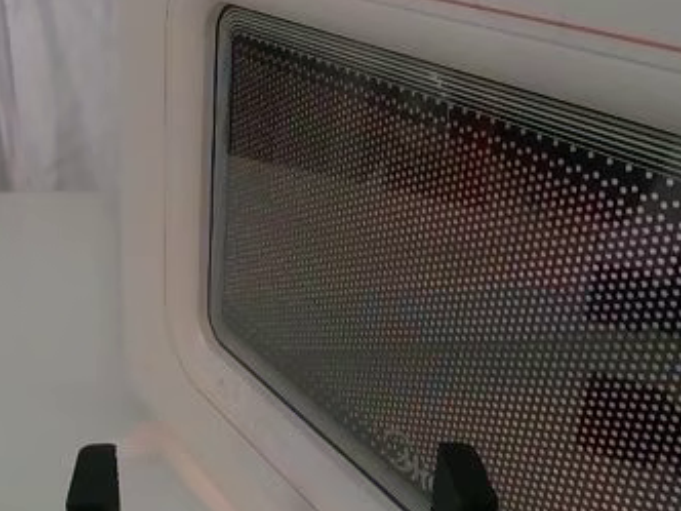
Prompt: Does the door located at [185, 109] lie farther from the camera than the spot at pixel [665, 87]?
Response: Yes.

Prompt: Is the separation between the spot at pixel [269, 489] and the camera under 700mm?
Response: Yes.

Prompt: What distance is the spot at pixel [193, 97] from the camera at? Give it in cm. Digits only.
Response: 27.5

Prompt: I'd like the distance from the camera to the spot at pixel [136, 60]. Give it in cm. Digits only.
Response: 29.4

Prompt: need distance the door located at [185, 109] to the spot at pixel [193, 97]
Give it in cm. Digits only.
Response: 0.8

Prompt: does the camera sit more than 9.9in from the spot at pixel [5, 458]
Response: Yes.

